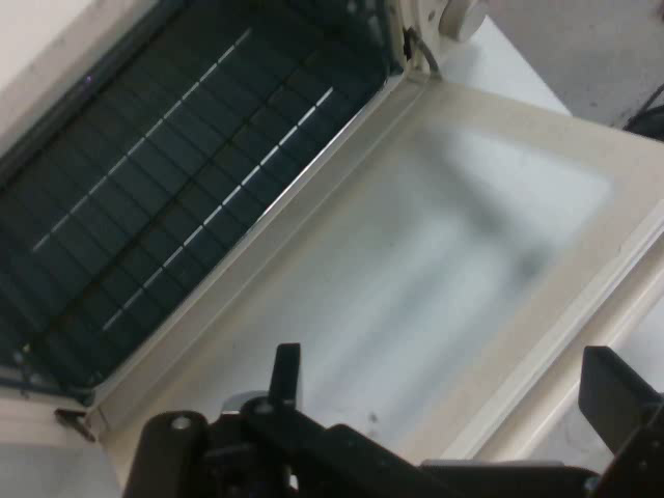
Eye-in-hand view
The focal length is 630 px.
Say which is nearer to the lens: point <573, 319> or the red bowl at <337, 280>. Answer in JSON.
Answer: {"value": null}
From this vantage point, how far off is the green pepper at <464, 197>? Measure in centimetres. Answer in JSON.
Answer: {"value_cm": null}
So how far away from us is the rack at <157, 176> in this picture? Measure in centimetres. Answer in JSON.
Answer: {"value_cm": 57.9}
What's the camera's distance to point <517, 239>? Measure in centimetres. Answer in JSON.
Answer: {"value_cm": 51.7}
